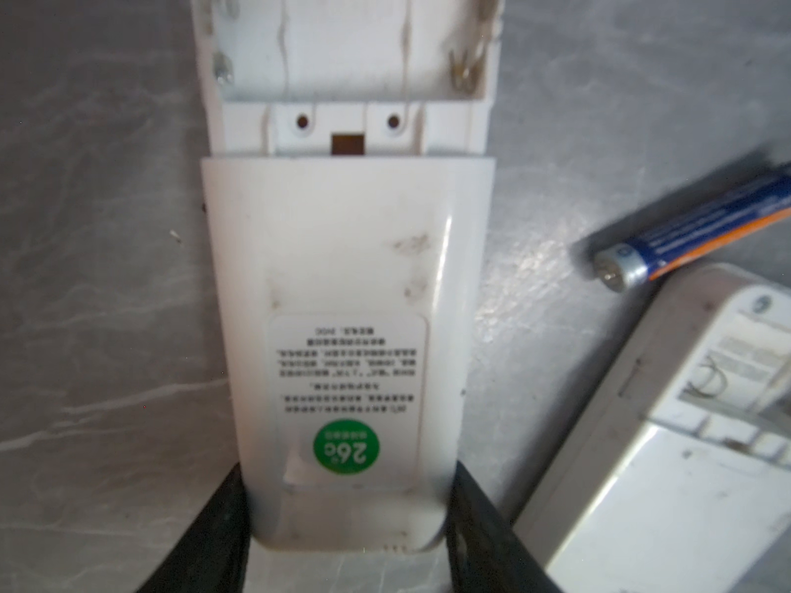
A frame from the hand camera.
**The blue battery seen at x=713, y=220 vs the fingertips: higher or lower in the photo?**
Higher.

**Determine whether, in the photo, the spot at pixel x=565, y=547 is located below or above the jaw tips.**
Below.

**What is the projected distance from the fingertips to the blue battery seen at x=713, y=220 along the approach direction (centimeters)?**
Roughly 0.7 cm.

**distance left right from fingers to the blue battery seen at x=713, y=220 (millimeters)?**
Right 78 mm.

